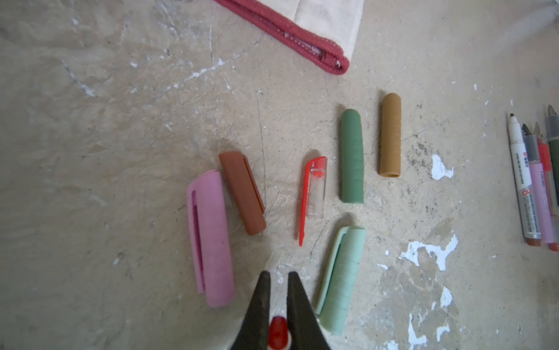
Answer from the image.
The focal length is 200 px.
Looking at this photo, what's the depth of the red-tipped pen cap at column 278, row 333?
~0.074 m.
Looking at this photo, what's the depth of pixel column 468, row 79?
~0.202 m.
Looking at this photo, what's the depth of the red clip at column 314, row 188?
~0.121 m.
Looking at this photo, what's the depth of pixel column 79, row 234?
~0.082 m.
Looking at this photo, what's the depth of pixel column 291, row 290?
~0.081 m.
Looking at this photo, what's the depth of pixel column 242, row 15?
~0.117 m.
